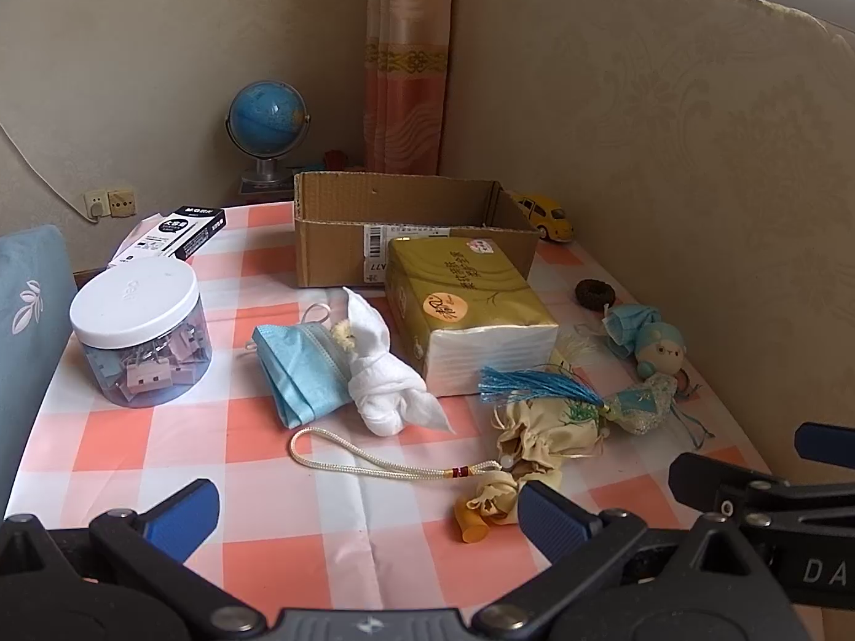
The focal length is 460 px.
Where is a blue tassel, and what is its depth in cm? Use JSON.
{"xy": [519, 385], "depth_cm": 29.0}
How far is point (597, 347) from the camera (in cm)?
36.9
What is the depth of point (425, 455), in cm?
28.2
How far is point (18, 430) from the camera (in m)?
0.622
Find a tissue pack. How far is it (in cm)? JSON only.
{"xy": [464, 310], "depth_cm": 29.5}
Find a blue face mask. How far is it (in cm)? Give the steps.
Location: (307, 371)
Endpoints: (268, 380), (344, 351)
Span in the image = √((344 - 268)² + (380 - 351)²) = 81 px
Physical span ≈ 5.4 cm
Depth = focal length · physical span / span in the image = 460 · 5.4 / 81 = 30.7 cm
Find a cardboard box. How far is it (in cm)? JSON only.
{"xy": [471, 210], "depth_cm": 49.6}
